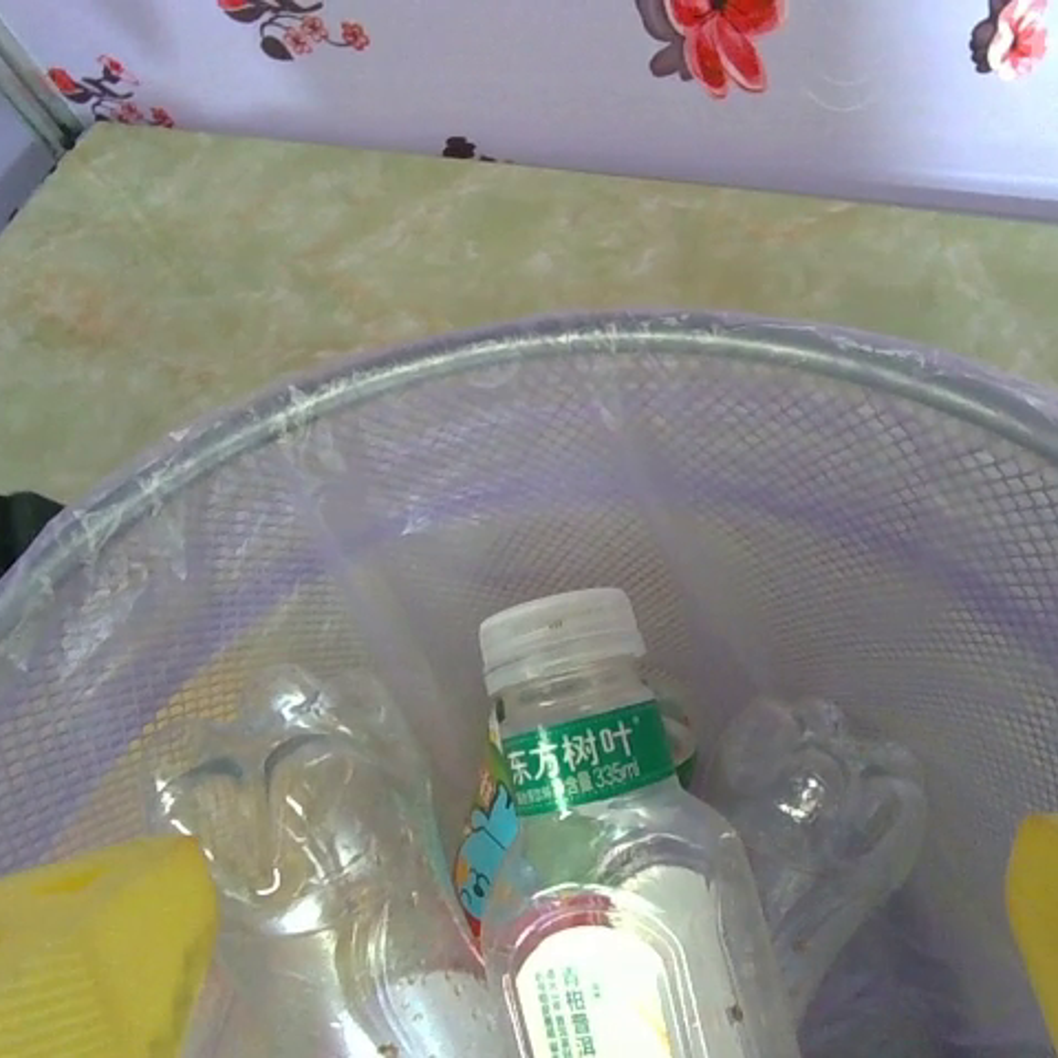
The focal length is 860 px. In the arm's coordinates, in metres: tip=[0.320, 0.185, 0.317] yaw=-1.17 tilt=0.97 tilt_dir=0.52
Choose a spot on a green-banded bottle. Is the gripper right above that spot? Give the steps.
Green-banded bottle: at (587, 772)
Spot straight below the gripper: (697, 945)
Gap right in the picture: about -0.022 m
Gap up in the picture: about 0.036 m
Picture right, in the arm's axes = (cos(yaw), sin(yaw)) = (cos(-1.17), sin(-1.17)) = (0.390, -0.921)
Picture up, in the arm's axes = (-sin(yaw), cos(yaw)) = (0.921, 0.390)
Move = gap right * picture right + gap up * picture up = -0.022 * (0.390, -0.921) + 0.036 * (0.921, 0.390) = (0.025, 0.034) m
Goal = tip + move = (0.320, 0.185) + (0.025, 0.034) = (0.345, 0.219) m
Distance to move = sqrt(0.025^2 + 0.034^2) = 0.042 m
Lined up (within 0.02 m)? 0.042 >= 0.02, so no
